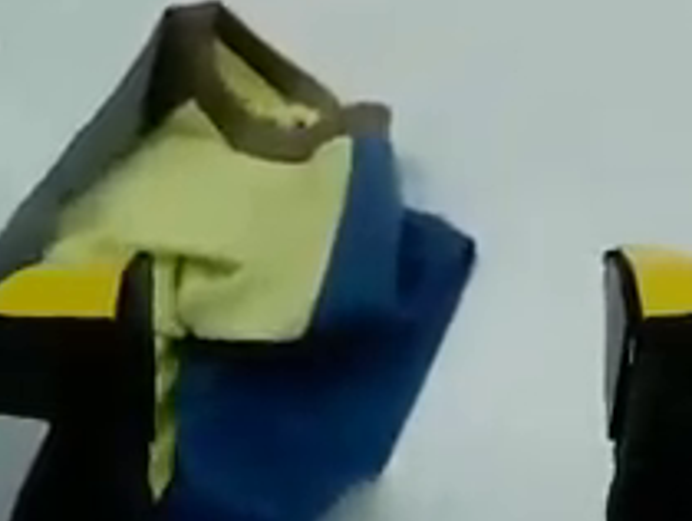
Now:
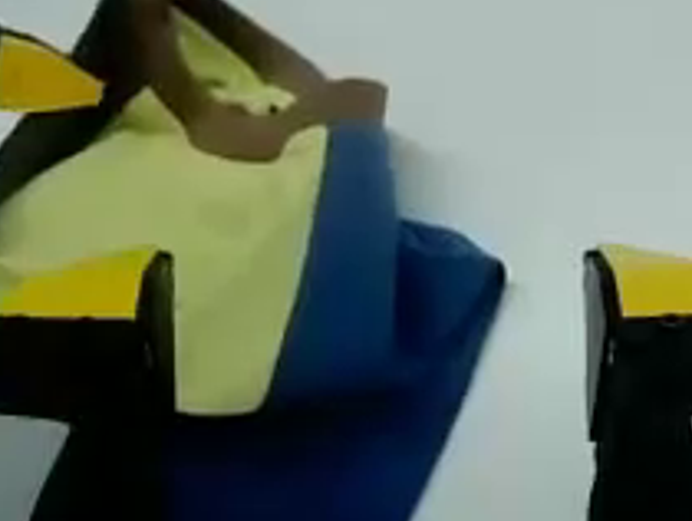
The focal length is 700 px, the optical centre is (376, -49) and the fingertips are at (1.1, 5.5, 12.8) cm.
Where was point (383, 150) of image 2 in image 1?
[391, 156]
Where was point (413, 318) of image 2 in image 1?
[410, 277]
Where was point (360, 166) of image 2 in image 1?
[376, 168]
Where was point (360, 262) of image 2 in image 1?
[375, 236]
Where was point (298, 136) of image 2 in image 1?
[327, 144]
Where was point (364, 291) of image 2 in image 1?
[378, 254]
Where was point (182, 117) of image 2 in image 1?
[221, 125]
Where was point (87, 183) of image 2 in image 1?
[149, 173]
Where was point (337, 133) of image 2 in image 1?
[359, 142]
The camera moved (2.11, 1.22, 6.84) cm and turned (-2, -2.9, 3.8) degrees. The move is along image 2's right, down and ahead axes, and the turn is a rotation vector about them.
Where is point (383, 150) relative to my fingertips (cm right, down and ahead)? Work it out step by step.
In image 1: (391, 156)
Lens distortion: small
With the camera's turn undone = (391, 156) rotated by (2, 2.9, -3.8) degrees = (439, 128)
Parallax in x = 439 - 383 = 56 px
Pixels from centre = 439 - 376 = 63 px
Depth = (focal length * move right - pixels from centre * move ahead) / parallax = (700 * 2.11 - 63 * 6.84) / 56 = (1477 - 430.92) / 56 = 1046.08 / 56 = 18.7 cm
Right of the camera ≈ 0.2 cm
Down from the camera ≈ 5.5 cm
From the fingertips = (right, down, depth) - fingertips = (0.2, 5.5, 18.7) - (1.1, 5.5, 12.8) = (-0.9, 0.0, 5.9) cm
Between the fingers? no
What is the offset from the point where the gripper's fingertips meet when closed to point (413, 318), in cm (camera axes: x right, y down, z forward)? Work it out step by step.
In image 1: (410, 277)
Lens distortion: large, but it mostly cancels out here
With the camera's turn undone = (410, 277) rotated by (2, 2.9, -3.8) degrees = (465, 245)
Parallax in y = 245 - 318 = -73 px
Pixels from centre = 245 - (-49) = 294 px
Depth = (focal length * move down - pixels from centre * move ahead) / parallax = (700 * 1.22 - 294 * 6.84) / (-73) = (854 - 2010.96) / (-73) = -1156.96 / (-73) = 15.8 cm
Right of the camera ≈ 0.9 cm
Down from the camera ≈ 9.2 cm
From the fingertips = (right, down, depth) - fingertips = (0.9, 9.2, 15.8) - (1.1, 5.5, 12.8) = (-0.2, 3.7, 3.0) cm
Between the fingers? no
